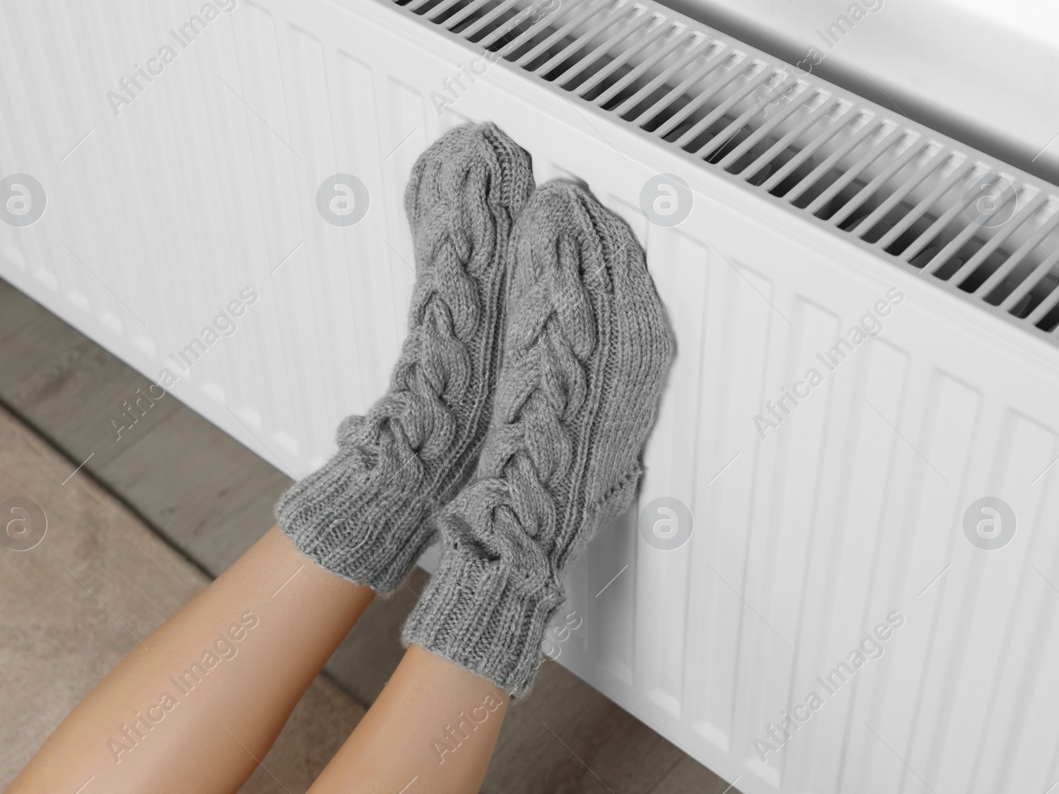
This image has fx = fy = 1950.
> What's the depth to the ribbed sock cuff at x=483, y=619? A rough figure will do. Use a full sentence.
The distance from the camera to the ribbed sock cuff at x=483, y=619 is 115 cm.
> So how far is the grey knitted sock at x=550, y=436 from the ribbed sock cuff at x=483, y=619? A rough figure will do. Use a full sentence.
A string stretched from the grey knitted sock at x=550, y=436 to the ribbed sock cuff at x=483, y=619 would measure 12 cm.
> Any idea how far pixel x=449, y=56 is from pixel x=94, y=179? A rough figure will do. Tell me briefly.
Straight-line distance, pixel x=449, y=56 to pixel x=94, y=179: 45 cm.
